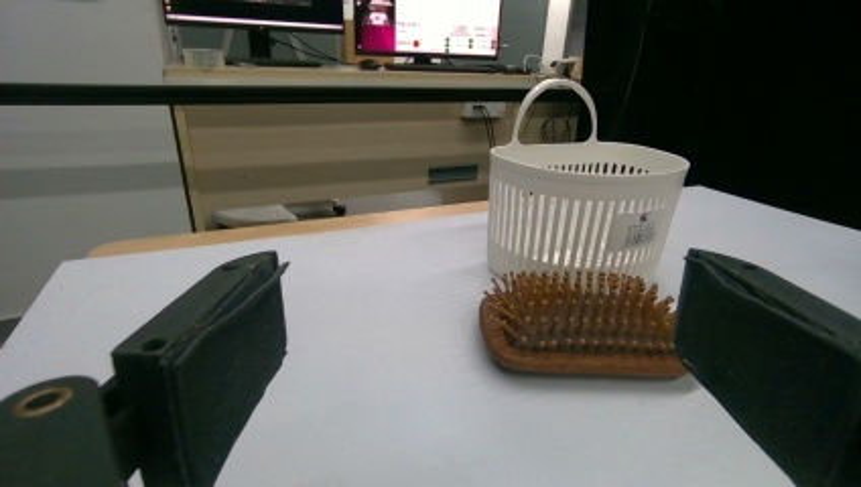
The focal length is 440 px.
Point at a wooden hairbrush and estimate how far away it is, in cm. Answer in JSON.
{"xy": [587, 325], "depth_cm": 26.2}
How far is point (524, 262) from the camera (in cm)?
33.6
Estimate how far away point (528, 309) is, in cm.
27.3
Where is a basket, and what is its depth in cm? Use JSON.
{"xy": [583, 195], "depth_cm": 30.0}
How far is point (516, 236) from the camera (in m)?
0.335
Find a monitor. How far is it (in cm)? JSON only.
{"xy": [419, 29], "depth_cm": 173.2}
